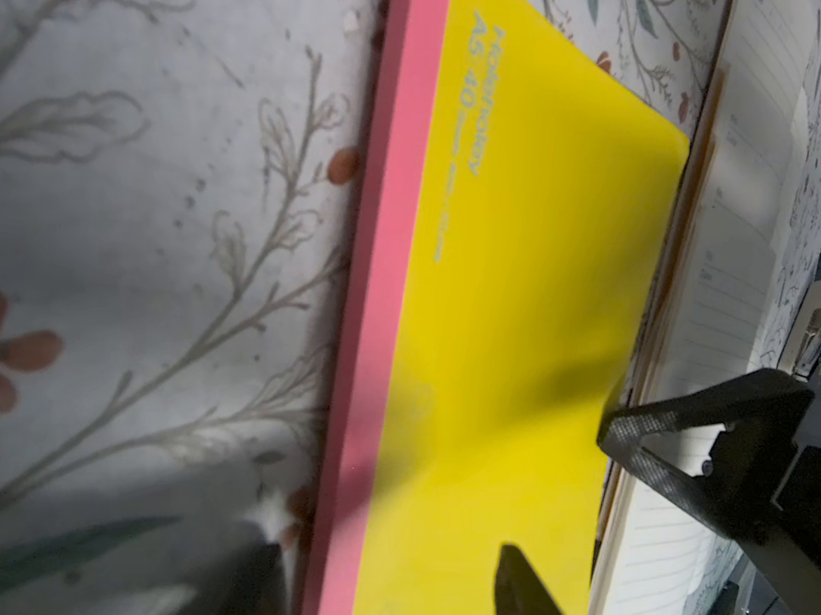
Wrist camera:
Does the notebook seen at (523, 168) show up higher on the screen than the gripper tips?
yes
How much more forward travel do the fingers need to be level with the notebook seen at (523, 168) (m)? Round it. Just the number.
0.06
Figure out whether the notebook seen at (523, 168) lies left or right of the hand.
right
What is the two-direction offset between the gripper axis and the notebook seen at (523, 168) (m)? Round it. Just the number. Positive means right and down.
[0.03, -0.06]
